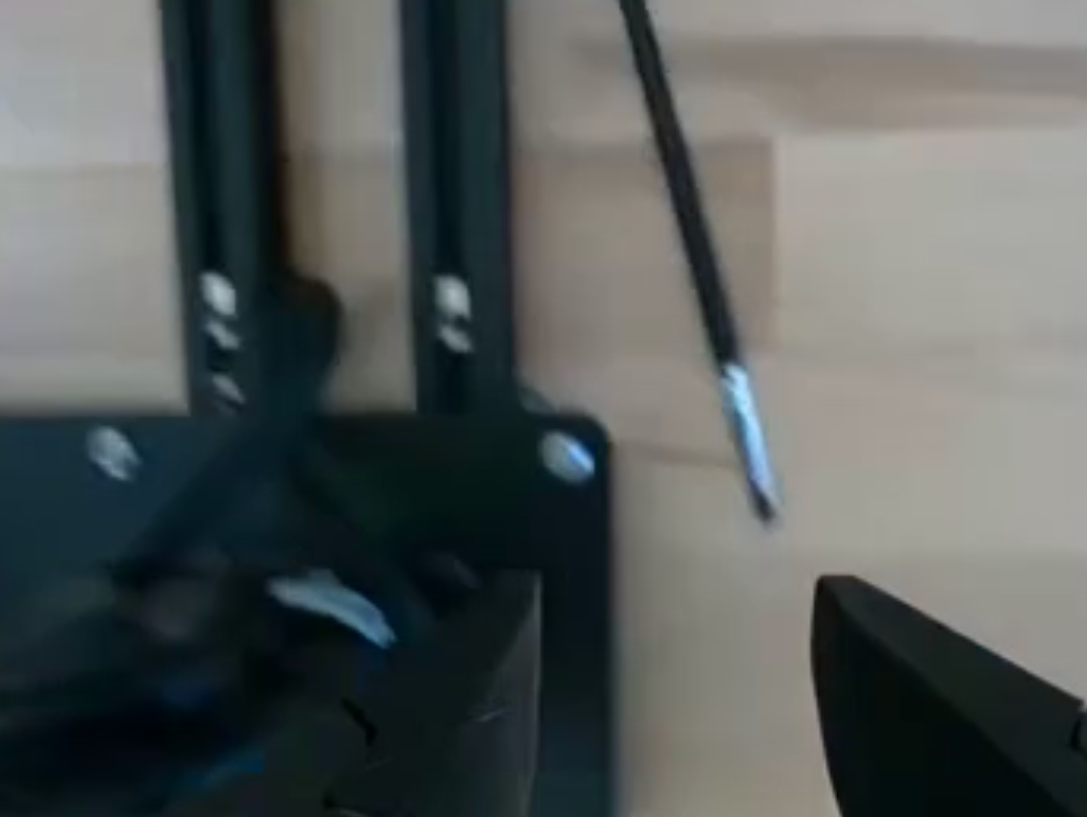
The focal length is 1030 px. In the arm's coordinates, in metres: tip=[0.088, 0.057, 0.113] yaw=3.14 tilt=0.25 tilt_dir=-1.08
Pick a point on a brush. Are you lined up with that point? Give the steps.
Brush: at (681, 208)
Going straight down, the gripper lands at: (694, 450)
Error right in the image ≈ -0.002 m
Error up in the image ≈ 0.055 m
Image right, in the arm's axes = (cos(yaw), sin(yaw)) = (cos(3.14), sin(3.14)) = (-1.000, 0.002)
Image up, in the arm's axes = (-sin(yaw), cos(yaw)) = (-0.002, -1.000)
Move = error right × image right + error up × image up = -0.002 × (-1.000, 0.002) + 0.055 × (-0.002, -1.000) = (0.002, -0.055) m
Target = tip + move = (0.088, 0.057) + (0.002, -0.055) = (0.090, 0.002) m
Length of the move = √(0.002² + (-0.055)²) = 0.055 m
Lined up (within 0.02 m)? 0.055 ≥ 0.02, so no
